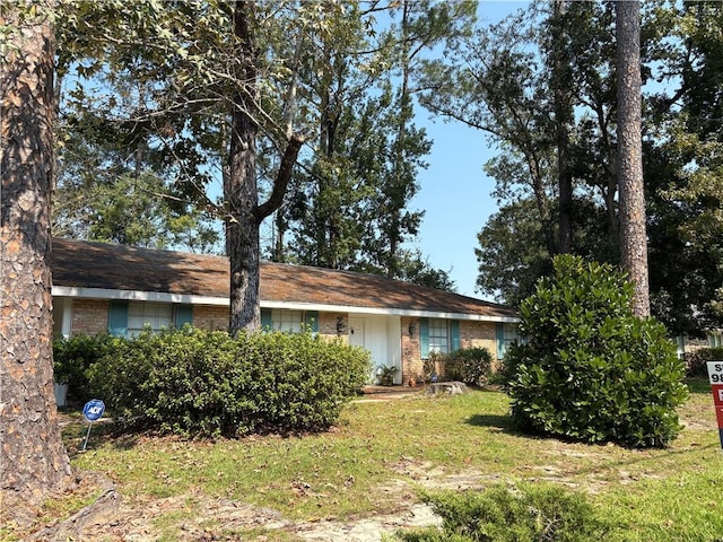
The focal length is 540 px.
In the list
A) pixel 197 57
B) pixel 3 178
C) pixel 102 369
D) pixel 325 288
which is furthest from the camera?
pixel 325 288

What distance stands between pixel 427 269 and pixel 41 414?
26879 mm

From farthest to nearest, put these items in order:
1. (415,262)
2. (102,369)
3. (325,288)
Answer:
(415,262) > (325,288) > (102,369)

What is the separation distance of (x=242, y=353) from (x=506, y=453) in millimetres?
4032

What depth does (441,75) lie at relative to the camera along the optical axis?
28688 mm

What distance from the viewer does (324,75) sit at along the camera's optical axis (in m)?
10.3

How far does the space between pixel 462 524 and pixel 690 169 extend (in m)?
17.7

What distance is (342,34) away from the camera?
29.7ft

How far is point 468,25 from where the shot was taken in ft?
86.9

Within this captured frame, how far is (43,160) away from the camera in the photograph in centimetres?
511

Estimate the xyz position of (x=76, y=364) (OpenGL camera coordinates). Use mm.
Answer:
(-5823, -1903, -11023)

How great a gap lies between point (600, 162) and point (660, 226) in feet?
11.4

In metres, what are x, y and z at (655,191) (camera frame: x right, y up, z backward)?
(10.08, 2.73, -18.50)

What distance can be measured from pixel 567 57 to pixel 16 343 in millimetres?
20497

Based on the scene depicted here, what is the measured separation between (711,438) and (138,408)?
8.97 m

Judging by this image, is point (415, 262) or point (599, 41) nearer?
point (599, 41)

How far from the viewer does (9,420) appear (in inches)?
181

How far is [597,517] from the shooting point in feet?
11.0

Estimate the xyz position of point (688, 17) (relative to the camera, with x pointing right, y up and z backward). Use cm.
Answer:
(1005, 779, -1659)

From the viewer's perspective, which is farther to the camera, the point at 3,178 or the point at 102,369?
the point at 102,369

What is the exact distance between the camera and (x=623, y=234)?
12234 mm

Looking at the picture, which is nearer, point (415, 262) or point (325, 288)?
point (325, 288)

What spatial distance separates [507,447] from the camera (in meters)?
7.79
